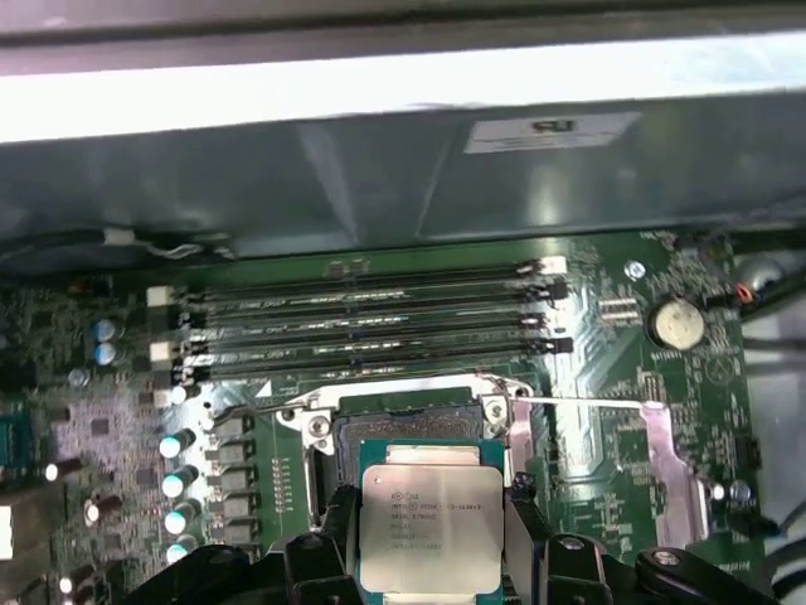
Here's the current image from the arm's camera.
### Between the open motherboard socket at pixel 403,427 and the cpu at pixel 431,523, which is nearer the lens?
The cpu

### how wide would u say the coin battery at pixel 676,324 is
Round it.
1 inch

